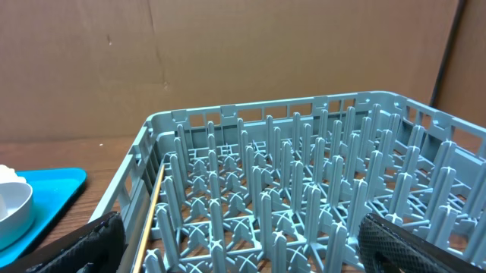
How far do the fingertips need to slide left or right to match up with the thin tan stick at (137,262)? It's 11.3 centimetres to the left.
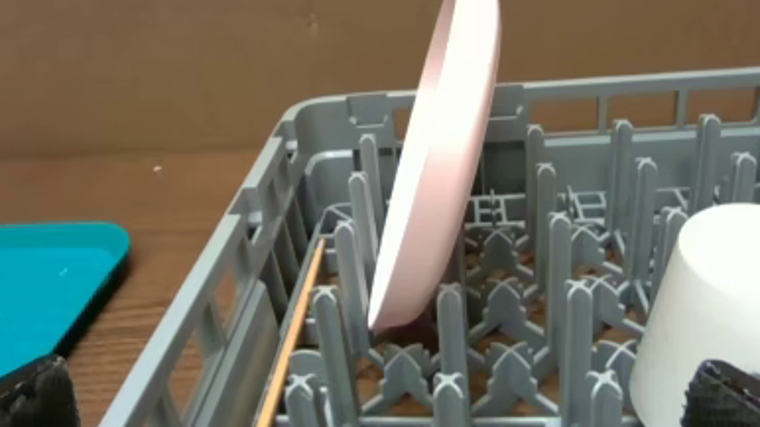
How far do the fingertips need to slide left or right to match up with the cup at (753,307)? It's 12.4 centimetres to the right.
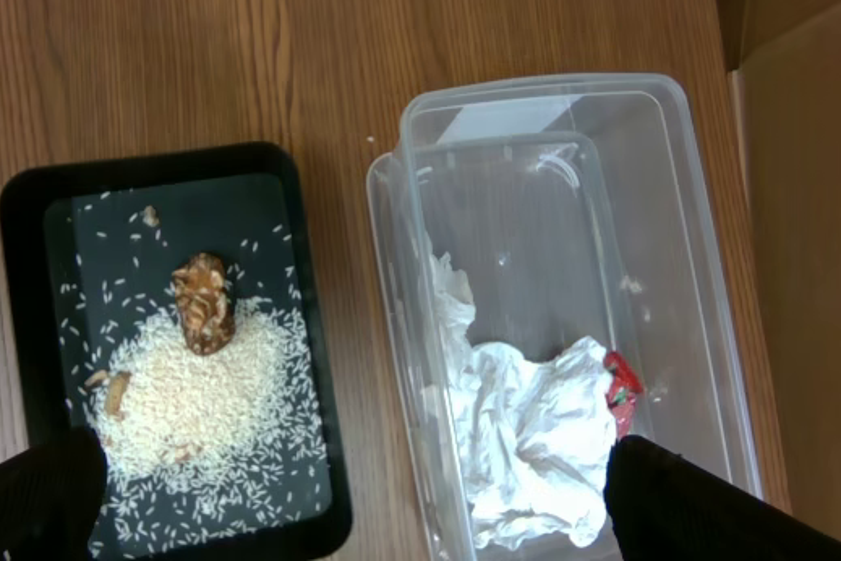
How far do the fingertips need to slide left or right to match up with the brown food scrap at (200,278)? It's 10.7 centimetres to the left.
